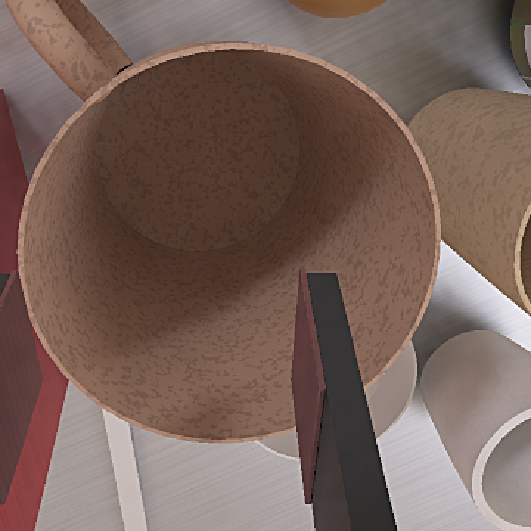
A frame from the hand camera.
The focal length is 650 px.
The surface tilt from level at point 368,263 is 88°.
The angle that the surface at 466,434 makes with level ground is 87°.
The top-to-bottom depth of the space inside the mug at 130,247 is 0.12 m.
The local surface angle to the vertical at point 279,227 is 4°.
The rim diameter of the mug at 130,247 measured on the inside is 0.09 m.
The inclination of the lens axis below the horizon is 67°.
